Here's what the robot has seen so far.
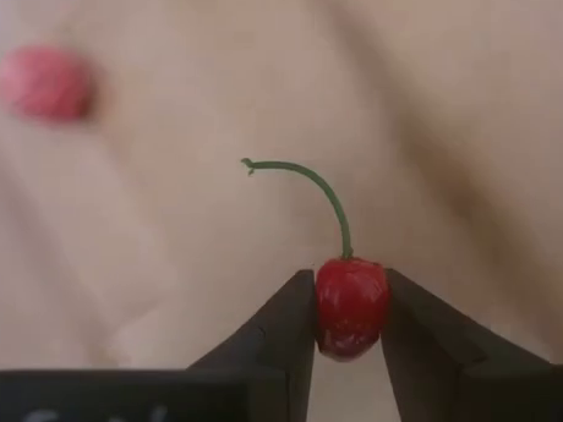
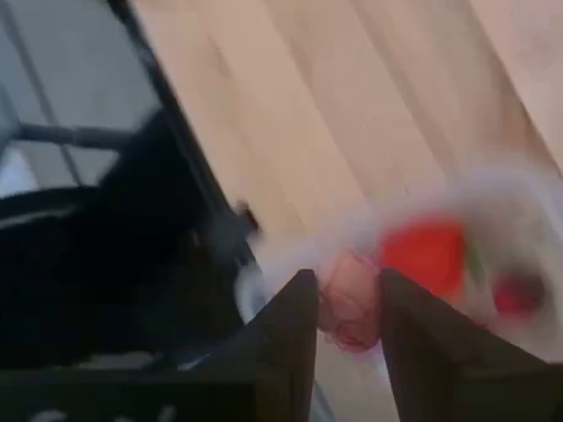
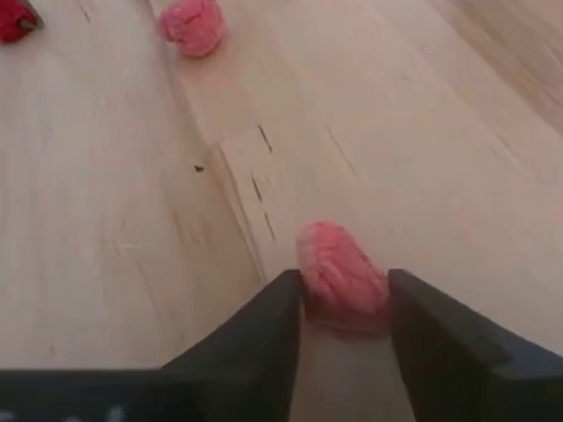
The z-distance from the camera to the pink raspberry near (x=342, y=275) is 3.8 inches.
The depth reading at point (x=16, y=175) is 6.2 inches.
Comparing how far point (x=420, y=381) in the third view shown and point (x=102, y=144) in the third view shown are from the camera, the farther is point (x=102, y=144) in the third view shown.
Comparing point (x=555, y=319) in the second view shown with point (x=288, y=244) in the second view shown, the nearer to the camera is point (x=555, y=319) in the second view shown.
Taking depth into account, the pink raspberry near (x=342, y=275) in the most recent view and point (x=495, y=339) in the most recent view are 1.6 inches apart.
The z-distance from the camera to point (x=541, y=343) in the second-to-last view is 7.1 inches.
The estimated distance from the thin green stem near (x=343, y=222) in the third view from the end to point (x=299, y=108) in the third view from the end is 1.4 inches.
